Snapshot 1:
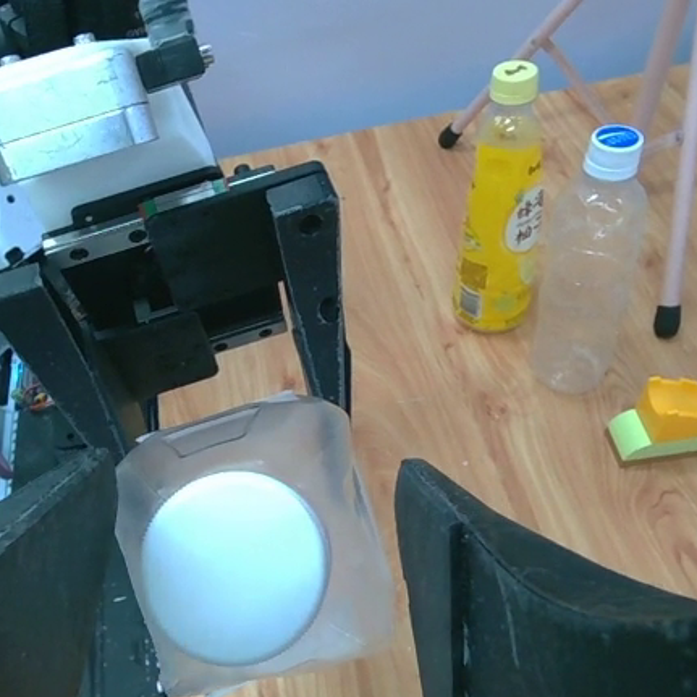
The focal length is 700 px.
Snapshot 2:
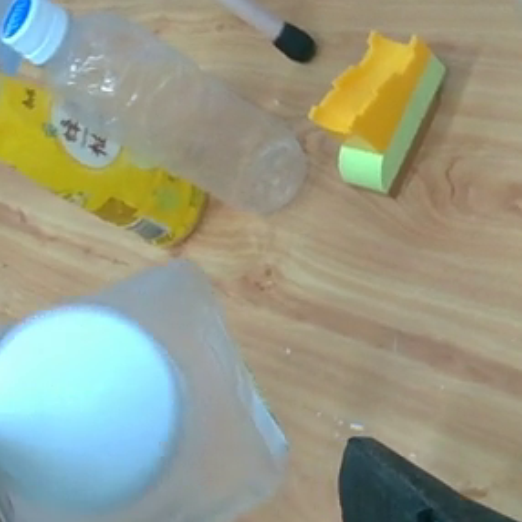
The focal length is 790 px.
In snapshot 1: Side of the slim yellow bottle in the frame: right.
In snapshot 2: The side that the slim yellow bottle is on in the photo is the left.
